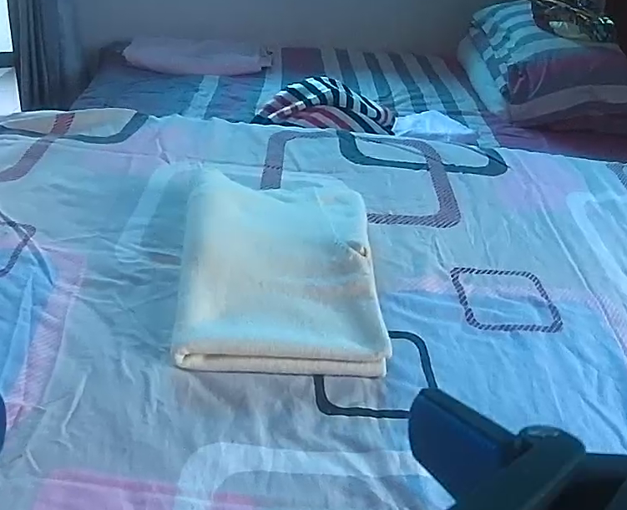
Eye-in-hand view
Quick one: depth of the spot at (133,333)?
0.525 m
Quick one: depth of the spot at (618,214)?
0.798 m
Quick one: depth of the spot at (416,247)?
0.693 m
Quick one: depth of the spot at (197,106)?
1.732 m
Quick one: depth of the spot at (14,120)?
0.874 m
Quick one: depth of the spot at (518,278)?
0.651 m
